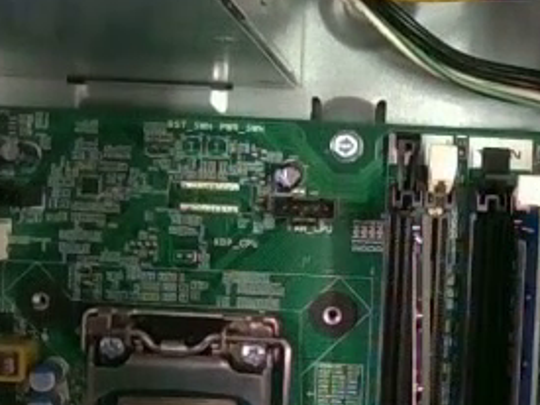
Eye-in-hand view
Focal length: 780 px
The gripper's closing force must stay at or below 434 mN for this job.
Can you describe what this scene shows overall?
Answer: It is a close view from above of a green circuit board mounted in a metal computer case. A processor socket with a metal clamp is near the bottom, and memory slots with white and black end latches are on the right. A bundle of cables runs across the top right corner.
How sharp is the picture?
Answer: It is somewhat soft and blurry, so the small printed text is hard to read.
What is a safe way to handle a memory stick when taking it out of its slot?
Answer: Open the slot's latch first, then lift the stick by its edges without touching the metal contacts.
Tell me which of point (519, 116) and point (148, 54) is more distant from the lens.
Answer: Point (519, 116).
Range to point (313, 280)?
Answer: Approximately 201 mm.
How far back from the lens is the motherboard at (146, 225)?
Answer: Approximately 207 mm.
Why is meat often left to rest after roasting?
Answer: Resting lets the juices settle back through the meat, so less runs out when it is carved.
What depth would a depth sensor at the camera report for point (154, 83)?
Answer: Approximately 209 mm.
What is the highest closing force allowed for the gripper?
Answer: 434 mN
